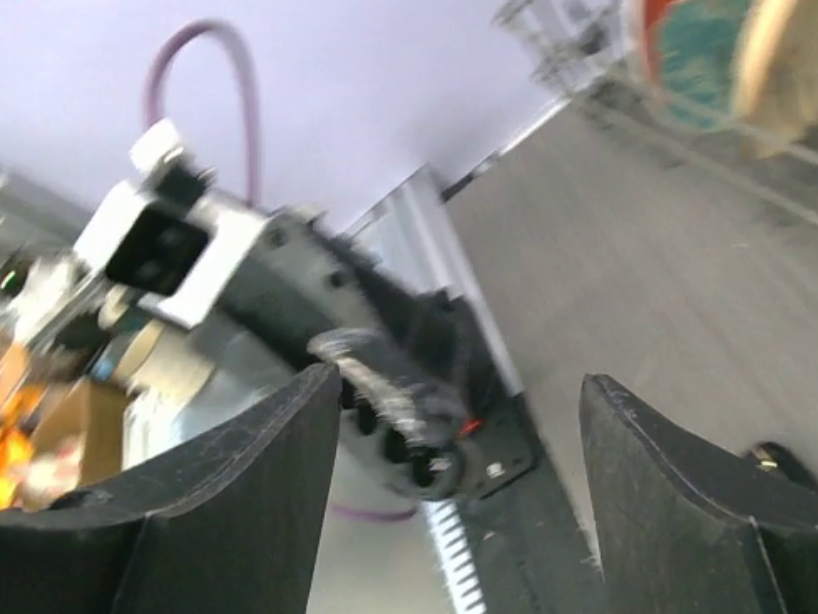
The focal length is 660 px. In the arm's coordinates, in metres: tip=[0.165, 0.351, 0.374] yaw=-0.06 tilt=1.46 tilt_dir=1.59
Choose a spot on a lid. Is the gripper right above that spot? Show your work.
Lid: pixel (810, 30)
Where the gripper would land: (790, 595)
Error right in the image ≈ 0.114 m
Error up in the image ≈ 0.304 m
Image right, in the arm's axes = (cos(yaw), sin(yaw)) = (cos(-0.06), sin(-0.06)) = (0.998, -0.060)
Image up, in the arm's axes = (-sin(yaw), cos(yaw)) = (0.060, 0.998)
Move = error right × image right + error up × image up = 0.114 × (0.998, -0.060) + 0.304 × (0.060, 0.998) = (0.132, 0.297) m
Goal = tip + move = (0.165, 0.351) + (0.132, 0.297) = (0.297, 0.648) m
Distance to move = √(0.132² + 0.297²) = 0.325 m
Lined up (within 0.02 m)? 0.325 ≥ 0.02, so no
